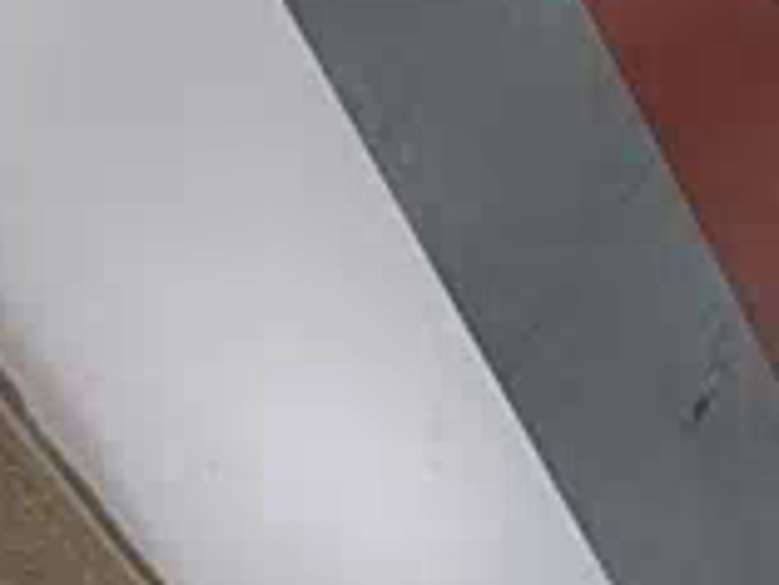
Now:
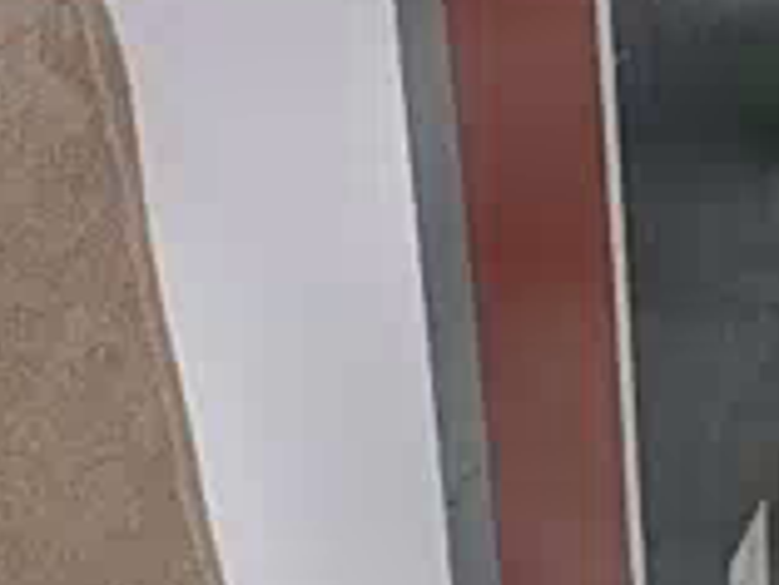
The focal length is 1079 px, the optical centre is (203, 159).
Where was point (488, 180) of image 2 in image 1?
[631, 25]
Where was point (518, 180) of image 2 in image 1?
[666, 12]
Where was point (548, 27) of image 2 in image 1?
out of view
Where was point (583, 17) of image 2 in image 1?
out of view
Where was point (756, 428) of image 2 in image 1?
out of view
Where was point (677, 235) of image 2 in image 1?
out of view
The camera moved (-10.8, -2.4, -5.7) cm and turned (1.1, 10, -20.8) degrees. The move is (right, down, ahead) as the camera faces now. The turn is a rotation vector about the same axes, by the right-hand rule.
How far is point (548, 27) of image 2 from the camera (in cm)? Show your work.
In image 1: out of view, so can't triangulate
Depth by eye: about 259.9 cm
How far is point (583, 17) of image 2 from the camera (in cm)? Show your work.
In image 1: out of view, so can't triangulate
Depth by eye: about 276.7 cm
